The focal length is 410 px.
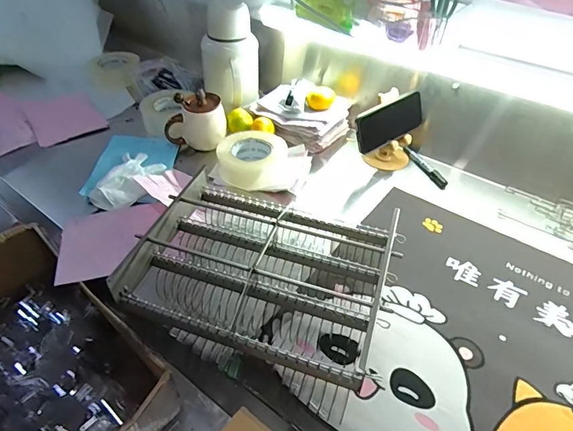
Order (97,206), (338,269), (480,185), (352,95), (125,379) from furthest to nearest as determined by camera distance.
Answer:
(352,95) → (480,185) → (97,206) → (125,379) → (338,269)

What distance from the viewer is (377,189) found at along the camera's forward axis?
0.88 m

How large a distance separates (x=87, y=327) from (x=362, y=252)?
1.524 feet

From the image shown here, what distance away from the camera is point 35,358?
0.62m

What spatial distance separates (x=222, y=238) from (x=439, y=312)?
1.081 ft

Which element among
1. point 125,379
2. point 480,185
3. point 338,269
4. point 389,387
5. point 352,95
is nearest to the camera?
point 389,387

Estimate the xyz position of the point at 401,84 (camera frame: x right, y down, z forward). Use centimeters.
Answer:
(23.8, -27.1, 86.8)

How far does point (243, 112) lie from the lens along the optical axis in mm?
882

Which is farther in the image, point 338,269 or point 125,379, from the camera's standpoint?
point 125,379

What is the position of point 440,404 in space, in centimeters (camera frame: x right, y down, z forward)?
(18.3, 22.5, 49.5)

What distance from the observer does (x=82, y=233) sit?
2.229ft

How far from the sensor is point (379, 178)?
2.932 ft

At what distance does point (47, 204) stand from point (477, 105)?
106.4 centimetres

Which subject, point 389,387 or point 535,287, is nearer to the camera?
point 389,387

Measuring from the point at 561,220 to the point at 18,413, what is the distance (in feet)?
3.01

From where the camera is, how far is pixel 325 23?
792mm

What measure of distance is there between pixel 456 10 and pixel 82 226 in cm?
74.2

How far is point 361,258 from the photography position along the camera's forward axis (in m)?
0.60

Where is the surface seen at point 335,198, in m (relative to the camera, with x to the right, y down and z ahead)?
(0.109, -0.038, 0.919)

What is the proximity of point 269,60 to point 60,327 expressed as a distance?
725mm

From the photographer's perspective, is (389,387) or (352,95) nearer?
(389,387)

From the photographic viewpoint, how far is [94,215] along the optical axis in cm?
71.9

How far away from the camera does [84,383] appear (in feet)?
1.96
